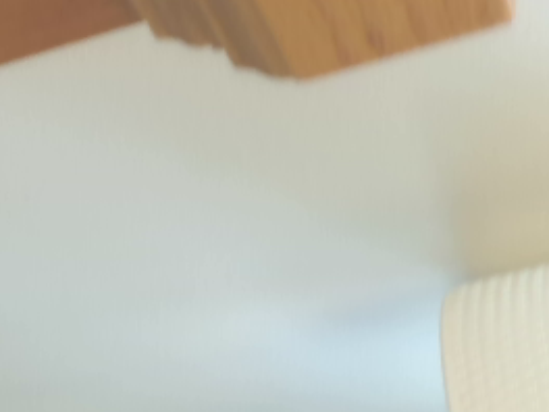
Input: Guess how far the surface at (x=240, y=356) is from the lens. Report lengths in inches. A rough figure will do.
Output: Approximately 31 in.
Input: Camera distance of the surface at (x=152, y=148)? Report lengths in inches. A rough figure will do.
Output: Approximately 24 in.
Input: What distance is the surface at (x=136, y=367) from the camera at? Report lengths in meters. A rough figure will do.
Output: The surface at (x=136, y=367) sits about 0.80 m away.
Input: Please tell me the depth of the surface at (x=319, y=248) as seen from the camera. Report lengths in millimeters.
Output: About 682 mm.
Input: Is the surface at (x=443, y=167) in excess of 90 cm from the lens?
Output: No.
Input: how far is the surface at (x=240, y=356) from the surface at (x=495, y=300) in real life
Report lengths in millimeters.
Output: About 197 mm, straight-line.
